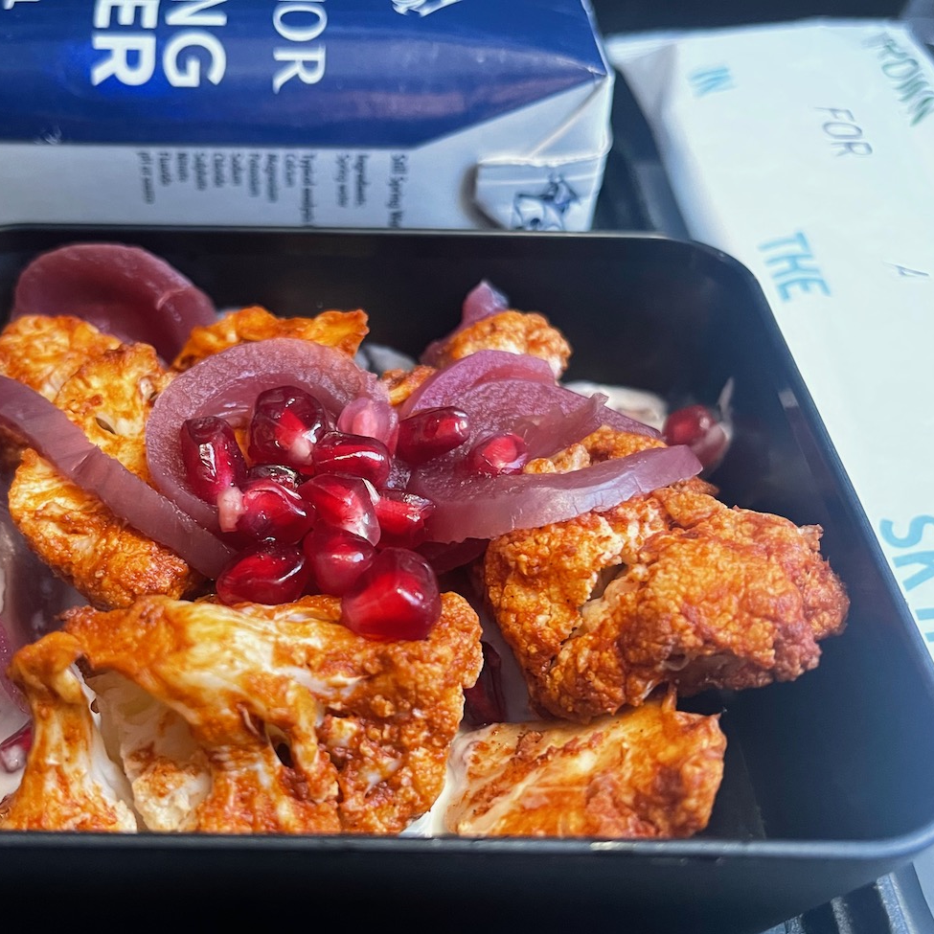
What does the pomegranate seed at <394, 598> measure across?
9mm
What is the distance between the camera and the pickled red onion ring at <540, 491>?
141mm
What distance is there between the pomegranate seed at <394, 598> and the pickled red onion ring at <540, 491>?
24mm
